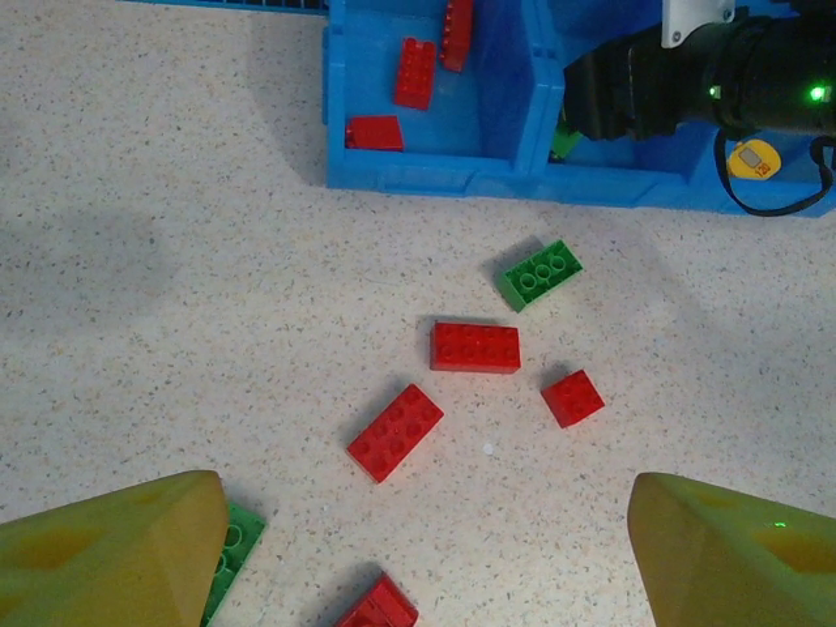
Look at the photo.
(1) How far are the pincers' tips from the red lego at x=396, y=431? [m] Leave out the unit.
Solution: 0.250
(2) How far forward is the green brick at x=546, y=268, measured from the fingertips along where the gripper points? [m] Leave out the unit.
Solution: 0.310
(3) Left or right of the claw is the green brick at x=546, y=268?
Solution: right
